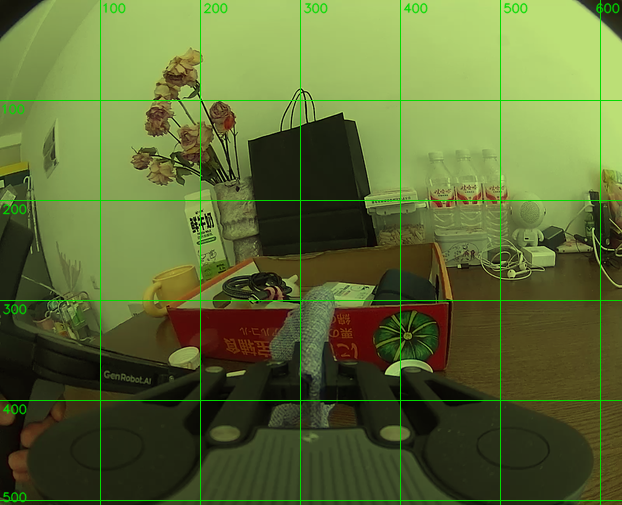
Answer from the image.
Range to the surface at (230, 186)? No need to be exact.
The surface at (230, 186) sits about 25 inches away.
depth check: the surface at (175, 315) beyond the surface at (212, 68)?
Nope.
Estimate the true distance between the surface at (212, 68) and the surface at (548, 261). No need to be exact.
My estimate is 39 inches.
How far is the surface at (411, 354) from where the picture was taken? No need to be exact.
Approximately 10 inches.
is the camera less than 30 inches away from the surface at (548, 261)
Yep.
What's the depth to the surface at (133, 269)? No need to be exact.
I'd estimate 45 inches.
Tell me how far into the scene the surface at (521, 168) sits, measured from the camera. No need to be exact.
19 inches.
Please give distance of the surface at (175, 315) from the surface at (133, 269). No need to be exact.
Just about 40 inches.
